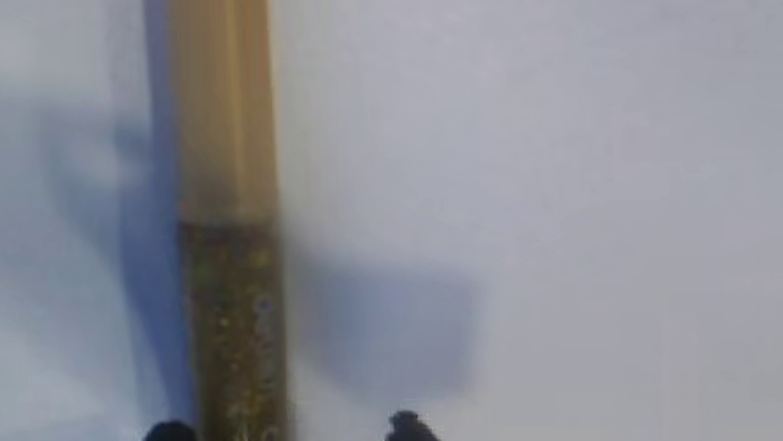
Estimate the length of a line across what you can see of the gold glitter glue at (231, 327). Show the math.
True size ~ 1.3 cm
Opposite edges: (191, 330), (285, 324)
Size in the image = sqrt((285 - 191)**2 + (330 - 324)**2) = 94 px
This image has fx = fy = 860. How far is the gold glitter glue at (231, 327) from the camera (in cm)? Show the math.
Depth = focal length * true size / size in the image = 860 * 1.3 / 94 = 11.9 cm
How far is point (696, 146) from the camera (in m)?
0.128
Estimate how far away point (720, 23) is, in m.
0.122
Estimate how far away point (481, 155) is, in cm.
12.4
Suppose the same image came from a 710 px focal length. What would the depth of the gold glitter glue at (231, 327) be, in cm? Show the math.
Depth = focal length * true size / size in the image = 710 * 1.3 / 94 = 9.8 cm
